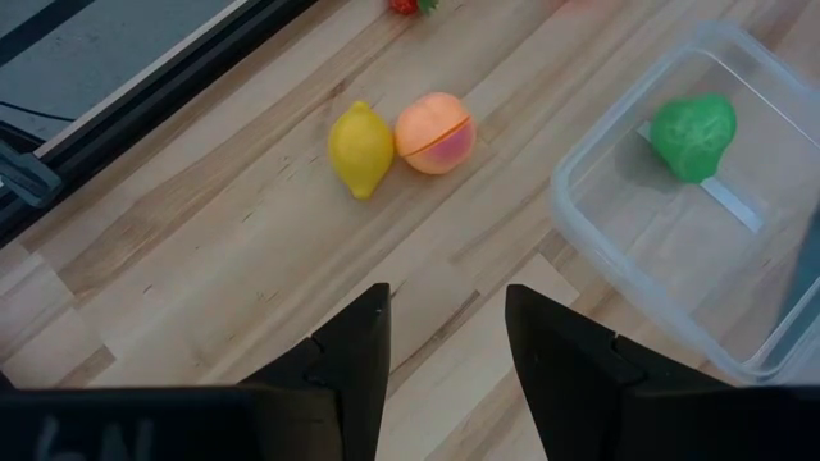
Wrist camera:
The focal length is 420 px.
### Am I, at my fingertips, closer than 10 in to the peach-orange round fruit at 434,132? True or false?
True.

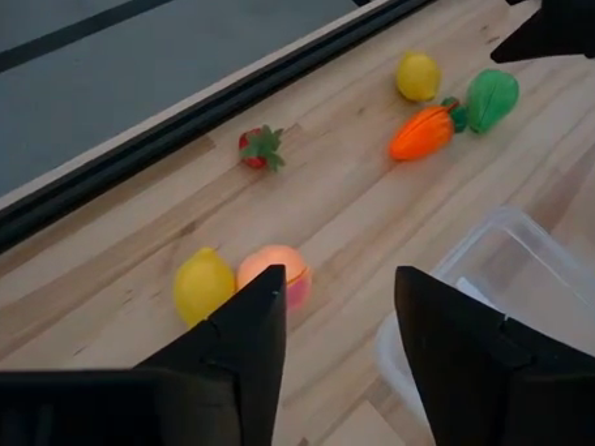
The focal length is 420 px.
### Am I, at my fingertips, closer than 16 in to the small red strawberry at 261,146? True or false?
True.

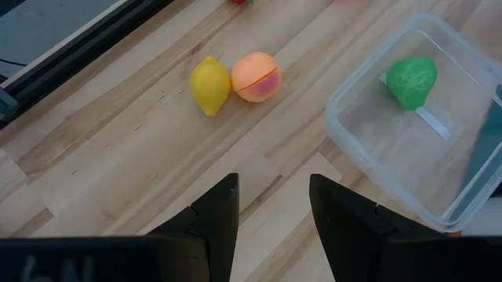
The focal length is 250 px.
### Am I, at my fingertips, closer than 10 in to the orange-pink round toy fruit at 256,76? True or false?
True.

